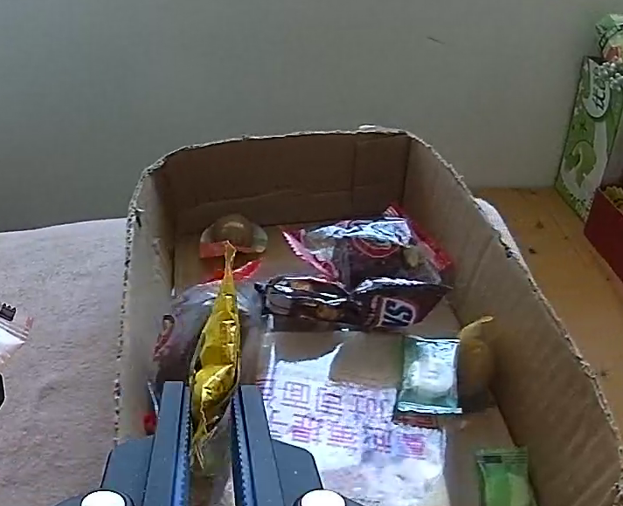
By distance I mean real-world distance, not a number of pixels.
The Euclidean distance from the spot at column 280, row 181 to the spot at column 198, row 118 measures 43 centimeters.
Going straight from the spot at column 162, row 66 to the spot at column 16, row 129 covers 24 centimeters.
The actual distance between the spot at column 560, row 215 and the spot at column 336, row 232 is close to 67 centimeters.
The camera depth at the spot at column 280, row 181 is 34 centimeters.
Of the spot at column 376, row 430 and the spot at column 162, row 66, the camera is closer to the spot at column 376, row 430.
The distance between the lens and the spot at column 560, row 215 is 82 centimeters.
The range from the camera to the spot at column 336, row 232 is 29 centimeters.
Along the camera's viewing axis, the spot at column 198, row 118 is 73 centimeters out.
